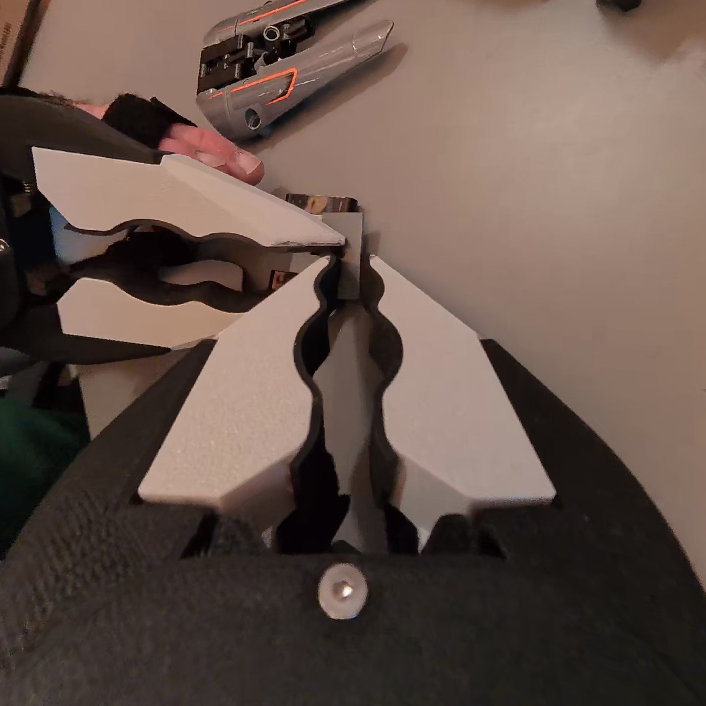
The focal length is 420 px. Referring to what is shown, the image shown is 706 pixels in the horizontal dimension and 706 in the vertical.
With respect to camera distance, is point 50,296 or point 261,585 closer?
point 261,585

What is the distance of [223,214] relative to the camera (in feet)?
0.437

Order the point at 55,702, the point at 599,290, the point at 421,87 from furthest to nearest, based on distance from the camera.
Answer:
the point at 421,87, the point at 599,290, the point at 55,702

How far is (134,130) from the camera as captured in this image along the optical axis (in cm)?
14.5

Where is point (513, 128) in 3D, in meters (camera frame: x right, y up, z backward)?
(0.051, 0.072, -0.126)

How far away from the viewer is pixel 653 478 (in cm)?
10.5

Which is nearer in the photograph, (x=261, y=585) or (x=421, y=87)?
(x=261, y=585)

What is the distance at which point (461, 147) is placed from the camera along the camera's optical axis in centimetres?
13.6

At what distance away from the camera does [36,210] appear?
0.140 metres

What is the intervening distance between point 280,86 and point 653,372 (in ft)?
0.569

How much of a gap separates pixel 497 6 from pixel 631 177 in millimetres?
79

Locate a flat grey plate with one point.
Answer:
[351, 250]

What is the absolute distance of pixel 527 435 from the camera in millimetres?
76

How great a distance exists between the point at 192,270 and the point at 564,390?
0.154m

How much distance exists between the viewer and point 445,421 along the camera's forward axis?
0.255ft

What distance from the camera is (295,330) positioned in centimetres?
9.7

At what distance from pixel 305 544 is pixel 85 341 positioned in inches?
4.38

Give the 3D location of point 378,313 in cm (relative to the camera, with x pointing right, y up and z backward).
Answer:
(0.7, 1.1, -10.4)
